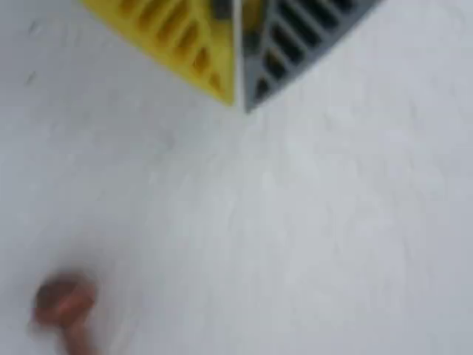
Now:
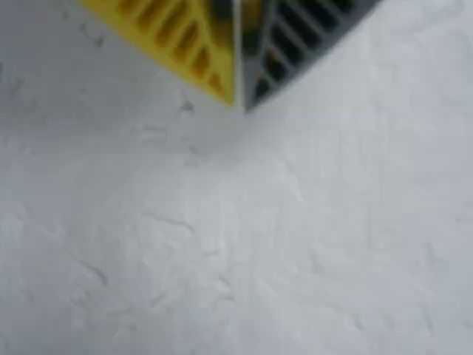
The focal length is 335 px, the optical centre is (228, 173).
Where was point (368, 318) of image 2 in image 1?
out of view
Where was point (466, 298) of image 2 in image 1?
[434, 342]
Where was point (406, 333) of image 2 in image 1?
out of view
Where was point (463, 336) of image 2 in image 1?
out of view
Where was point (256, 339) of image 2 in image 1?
out of view
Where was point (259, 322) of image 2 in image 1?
out of view
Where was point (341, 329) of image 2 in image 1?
out of view
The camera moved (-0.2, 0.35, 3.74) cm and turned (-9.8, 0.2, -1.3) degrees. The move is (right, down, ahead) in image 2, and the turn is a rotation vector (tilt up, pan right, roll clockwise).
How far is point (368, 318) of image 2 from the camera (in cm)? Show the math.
Same point in image 1: out of view, so can't triangulate
Estimated depth ~ 14.7 cm
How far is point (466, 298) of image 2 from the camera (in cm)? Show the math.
Same point in image 1: (434, 342)
Lens distortion: small
Corrected for the turn = (434, 342) rotated by (9.8, -0.2, 1.3) degrees = (416, 279)
Disparity in x = 416 - 466 = -50 px
Pixels from centre = 416 - 228 = 188 px
Depth = (focal length * move right - pixels from centre * move ahead) / disparity = (335 * (-0.2) - 188 * 3.74) / (-50) = (-67 - 703.12) / (-50) = -770.12 / (-50) = 15.4 cm
